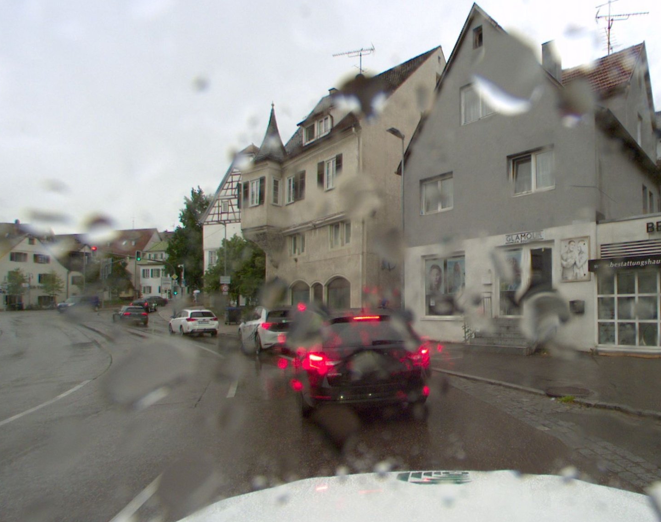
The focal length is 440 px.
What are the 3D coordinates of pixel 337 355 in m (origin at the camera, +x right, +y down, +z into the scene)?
(0.12, 1.16, 5.54)

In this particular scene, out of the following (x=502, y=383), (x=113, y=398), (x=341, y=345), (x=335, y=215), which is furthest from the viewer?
(x=335, y=215)

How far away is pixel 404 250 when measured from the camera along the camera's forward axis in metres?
17.4

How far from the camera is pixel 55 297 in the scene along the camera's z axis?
255ft

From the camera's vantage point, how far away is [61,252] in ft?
258

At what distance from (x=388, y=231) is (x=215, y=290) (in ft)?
95.6

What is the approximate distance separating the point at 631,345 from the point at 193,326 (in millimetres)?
20533

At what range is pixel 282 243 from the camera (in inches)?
1030

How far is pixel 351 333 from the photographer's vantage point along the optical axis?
5555 millimetres

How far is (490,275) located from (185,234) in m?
69.7

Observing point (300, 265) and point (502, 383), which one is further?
point (300, 265)

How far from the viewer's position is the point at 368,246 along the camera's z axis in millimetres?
19785

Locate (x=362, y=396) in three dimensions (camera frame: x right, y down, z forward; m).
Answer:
(0.42, 1.64, 5.36)

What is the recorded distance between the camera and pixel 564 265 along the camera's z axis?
39.1 feet

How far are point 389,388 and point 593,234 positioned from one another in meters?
9.24

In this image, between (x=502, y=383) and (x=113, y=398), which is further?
(x=113, y=398)

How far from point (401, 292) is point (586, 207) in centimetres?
1060

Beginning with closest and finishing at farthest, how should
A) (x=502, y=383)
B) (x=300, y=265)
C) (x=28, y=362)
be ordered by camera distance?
1. (x=502, y=383)
2. (x=28, y=362)
3. (x=300, y=265)

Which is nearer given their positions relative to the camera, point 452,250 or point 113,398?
point 113,398

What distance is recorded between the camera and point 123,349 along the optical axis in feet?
60.1

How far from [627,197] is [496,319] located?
251 inches

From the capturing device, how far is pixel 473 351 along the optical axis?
12.1m

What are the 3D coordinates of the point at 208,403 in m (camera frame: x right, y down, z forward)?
(-1.89, 2.31, 7.61)
